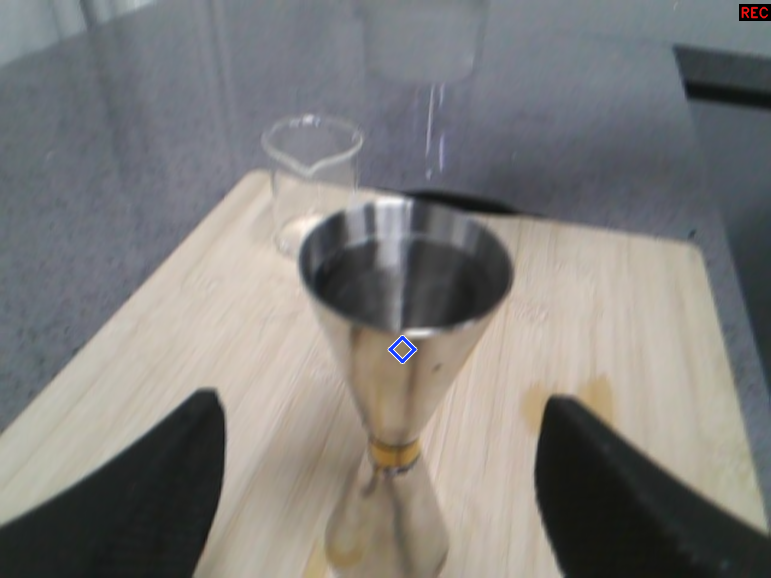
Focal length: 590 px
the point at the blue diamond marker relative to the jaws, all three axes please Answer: right: 0.004 m, up: 0.014 m and forward: 0.008 m
